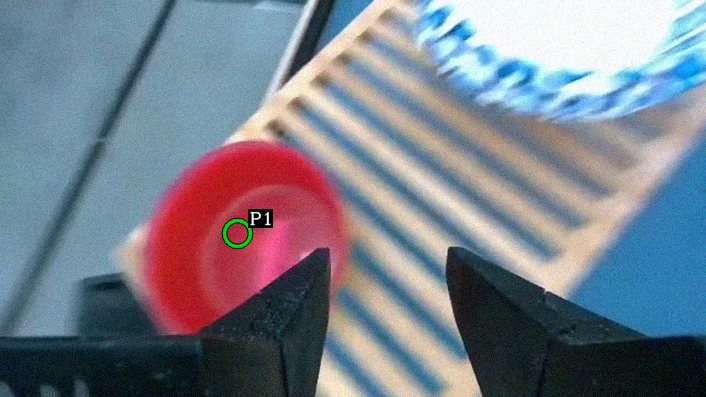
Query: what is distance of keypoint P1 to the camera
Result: Approximately 24.7 centimeters.
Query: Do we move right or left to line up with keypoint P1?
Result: From what I can see, left.
